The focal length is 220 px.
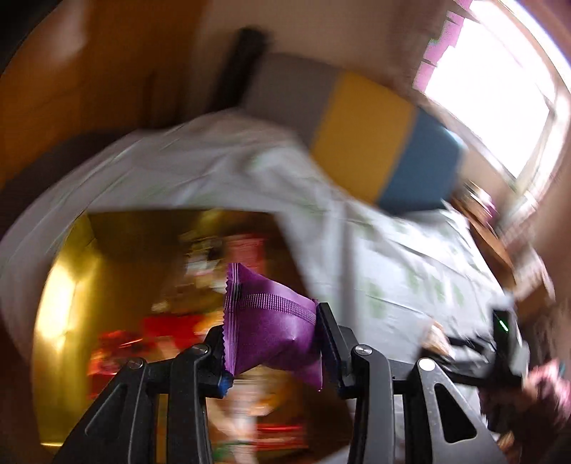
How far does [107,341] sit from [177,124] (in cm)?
140.1

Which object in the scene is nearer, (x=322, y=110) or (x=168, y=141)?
(x=168, y=141)

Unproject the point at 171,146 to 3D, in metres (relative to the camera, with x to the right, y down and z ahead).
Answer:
(-0.252, -0.238, 0.421)

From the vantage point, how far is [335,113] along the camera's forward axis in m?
0.783

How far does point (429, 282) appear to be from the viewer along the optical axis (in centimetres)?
36.7

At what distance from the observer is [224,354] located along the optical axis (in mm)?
72

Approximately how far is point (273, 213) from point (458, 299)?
1.479 feet

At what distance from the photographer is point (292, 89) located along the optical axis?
2.488 ft

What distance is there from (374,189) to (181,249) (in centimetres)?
91.6

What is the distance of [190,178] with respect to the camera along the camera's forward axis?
13.94 inches

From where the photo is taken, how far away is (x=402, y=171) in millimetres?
854

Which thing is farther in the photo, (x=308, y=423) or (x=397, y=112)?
(x=397, y=112)

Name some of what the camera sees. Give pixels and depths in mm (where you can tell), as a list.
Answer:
- open gold-lined snack box (68,271)
- bright window (500,89)
- purple snack packet (271,332): 82 mm

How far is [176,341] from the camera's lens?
16.3cm

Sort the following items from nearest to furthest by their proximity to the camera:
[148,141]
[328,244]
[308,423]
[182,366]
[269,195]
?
1. [182,366]
2. [308,423]
3. [328,244]
4. [269,195]
5. [148,141]

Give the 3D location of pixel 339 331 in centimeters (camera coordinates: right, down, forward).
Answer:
(2.6, 3.5, 8.8)

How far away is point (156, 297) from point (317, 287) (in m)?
0.190

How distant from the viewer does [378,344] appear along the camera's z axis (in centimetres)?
23.5
